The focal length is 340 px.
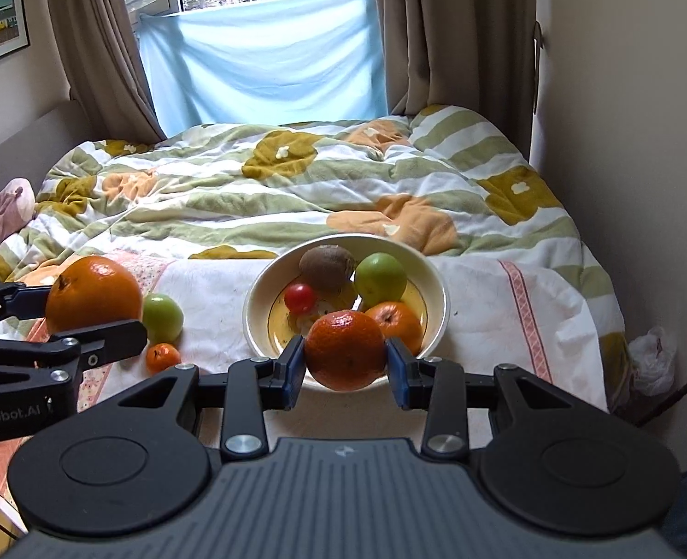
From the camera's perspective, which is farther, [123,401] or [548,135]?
[548,135]

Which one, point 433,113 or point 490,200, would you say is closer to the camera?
point 490,200

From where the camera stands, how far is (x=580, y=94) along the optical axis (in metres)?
0.770

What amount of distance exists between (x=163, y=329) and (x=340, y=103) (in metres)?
1.372

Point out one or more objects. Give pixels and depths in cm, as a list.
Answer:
- small tangerine (163, 358): 29.8 cm
- wall (615, 118): 63.1 cm
- orange fruit (396, 325): 27.8 cm
- green apple (380, 278): 32.4 cm
- kiwi (328, 268): 35.4 cm
- rumpled floral quilt (292, 187): 89.5 cm

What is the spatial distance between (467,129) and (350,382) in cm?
104.6

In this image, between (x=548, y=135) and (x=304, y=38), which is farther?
(x=304, y=38)

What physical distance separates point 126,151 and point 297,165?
0.981 meters

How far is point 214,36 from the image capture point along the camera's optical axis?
118.4 centimetres

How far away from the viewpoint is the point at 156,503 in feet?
0.126

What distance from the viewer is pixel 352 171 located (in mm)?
852

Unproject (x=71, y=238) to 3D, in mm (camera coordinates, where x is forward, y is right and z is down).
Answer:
(849, -882, -119)

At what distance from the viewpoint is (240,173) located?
3.237ft

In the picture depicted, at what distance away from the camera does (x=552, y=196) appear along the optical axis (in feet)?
2.361

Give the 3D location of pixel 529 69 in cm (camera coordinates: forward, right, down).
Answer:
(98.7, 71.3, -79.0)

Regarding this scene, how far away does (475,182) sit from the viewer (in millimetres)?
839

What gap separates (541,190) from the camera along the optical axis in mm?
742

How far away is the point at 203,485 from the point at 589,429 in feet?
0.242
